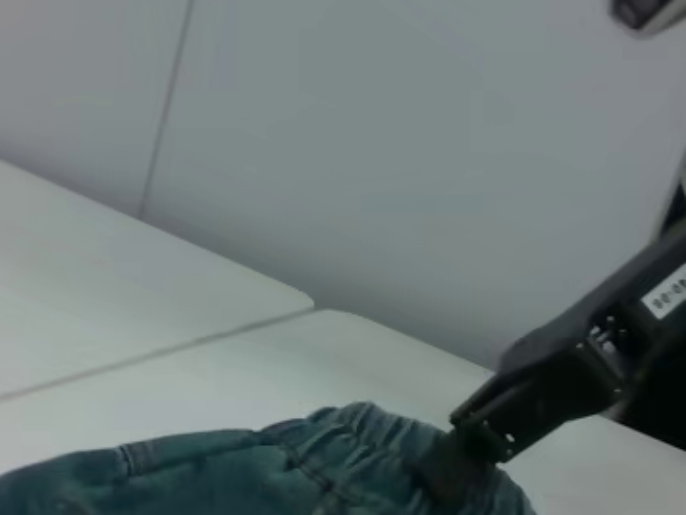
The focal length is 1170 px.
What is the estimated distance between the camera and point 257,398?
2.095 feet

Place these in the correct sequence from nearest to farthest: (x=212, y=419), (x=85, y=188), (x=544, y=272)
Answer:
(x=212, y=419) < (x=544, y=272) < (x=85, y=188)

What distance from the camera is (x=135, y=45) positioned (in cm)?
94.8

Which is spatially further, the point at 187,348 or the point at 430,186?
the point at 430,186

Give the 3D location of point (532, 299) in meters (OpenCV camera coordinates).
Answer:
(0.133, 0.030, 0.848)

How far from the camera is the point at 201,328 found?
2.375 ft

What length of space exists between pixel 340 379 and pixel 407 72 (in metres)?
0.260

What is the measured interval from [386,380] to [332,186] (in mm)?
209

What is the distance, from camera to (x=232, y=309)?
784 millimetres

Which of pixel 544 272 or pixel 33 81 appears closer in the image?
pixel 544 272

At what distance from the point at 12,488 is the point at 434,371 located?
0.400 metres

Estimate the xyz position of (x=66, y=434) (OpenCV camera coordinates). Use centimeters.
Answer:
(-12.5, 8.1, 52.3)

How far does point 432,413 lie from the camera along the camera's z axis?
700mm

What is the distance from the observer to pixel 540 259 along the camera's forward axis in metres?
0.843

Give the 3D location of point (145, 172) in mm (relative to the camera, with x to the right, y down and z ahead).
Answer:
(-162, -70, 958)

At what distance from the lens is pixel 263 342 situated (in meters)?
0.735

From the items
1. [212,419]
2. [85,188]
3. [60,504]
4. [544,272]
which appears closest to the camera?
[60,504]

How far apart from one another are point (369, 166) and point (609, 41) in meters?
0.186

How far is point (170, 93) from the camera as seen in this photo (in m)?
0.941

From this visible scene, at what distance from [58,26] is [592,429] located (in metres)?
0.539

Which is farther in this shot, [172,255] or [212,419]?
[172,255]

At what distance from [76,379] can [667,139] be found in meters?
0.434

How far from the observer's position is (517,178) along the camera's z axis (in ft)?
2.766
